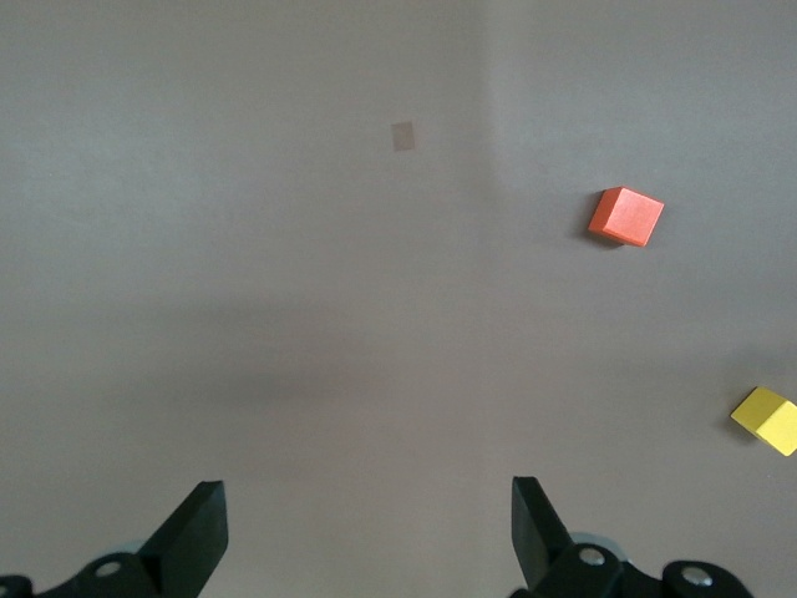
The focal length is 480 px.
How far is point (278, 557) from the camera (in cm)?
63.7
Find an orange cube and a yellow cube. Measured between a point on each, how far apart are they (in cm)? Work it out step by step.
Orange cube: at (625, 216), depth ≈ 49.8 cm
Yellow cube: at (766, 420), depth ≈ 54.3 cm
Difference across the image ≈ 28.8 cm
Depth difference = 54.3 - 49.8 = 4.5 cm
Total distance = √(difference across the image² + depth difference²) = √(28.8² + 4.5²) = 29.1 cm
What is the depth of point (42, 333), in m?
0.593
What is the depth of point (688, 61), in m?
0.514
